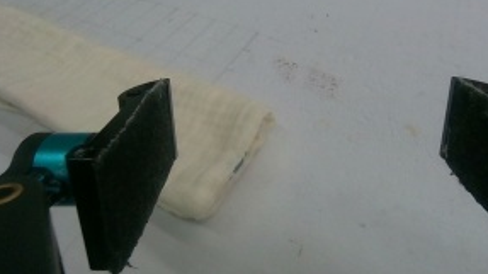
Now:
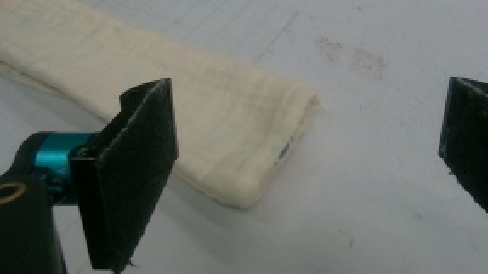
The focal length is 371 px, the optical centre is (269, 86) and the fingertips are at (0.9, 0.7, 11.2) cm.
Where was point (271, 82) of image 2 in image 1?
[229, 100]
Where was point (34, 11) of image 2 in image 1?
out of view
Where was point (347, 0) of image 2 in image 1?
[304, 22]
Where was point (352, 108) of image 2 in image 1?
[305, 124]
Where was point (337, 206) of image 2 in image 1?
[288, 217]
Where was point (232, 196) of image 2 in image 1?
[188, 209]
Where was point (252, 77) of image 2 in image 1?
[211, 95]
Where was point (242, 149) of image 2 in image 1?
[199, 164]
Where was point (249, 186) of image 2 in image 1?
[204, 199]
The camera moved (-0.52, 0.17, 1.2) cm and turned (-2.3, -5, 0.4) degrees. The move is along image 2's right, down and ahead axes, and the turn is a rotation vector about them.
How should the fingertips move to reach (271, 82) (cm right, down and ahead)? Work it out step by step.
In image 1: (229, 100)
Lens distortion: small
With the camera's turn undone = (229, 100) rotated by (2.3, 5, -0.4) degrees = (262, 85)
Disparity in x = 262 - 271 = -9 px, too small to triangulate
Estimated depth: about 19.1 cm
Right of the camera = (x - centre x) * depth / focal length = (271 - 269) * 19.1 / 371 = 0.1 cm
Down from the camera = (y - centre y) * depth / focal length = (82 - 86) * 19.1 / 371 = -0.2 cm
From the fingertips = (right, down, depth) - fingertips = (0.1, -0.2, 19.1) - (0.9, 0.7, 11.2) = (-0.8, -0.9, 7.9) cm
Between the fingers? no
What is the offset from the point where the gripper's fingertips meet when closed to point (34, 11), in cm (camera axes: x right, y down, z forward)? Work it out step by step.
In image 1: out of view, so can't triangulate
Estimated depth: about 27.1 cm
Right of the camera = (x - centre x) * depth / focal length = (34 - 269) * 27.1 / 371 = -17.2 cm
Down from the camera = (y - centre y) * depth / focal length = (11 - 86) * 27.1 / 371 = -5.5 cm
From the fingertips = (right, down, depth) - fingertips = (-17.2, -5.5, 27.1) - (0.9, 0.7, 11.2) = (-18.1, -6.2, 15.9) cm
Between the fingers? no
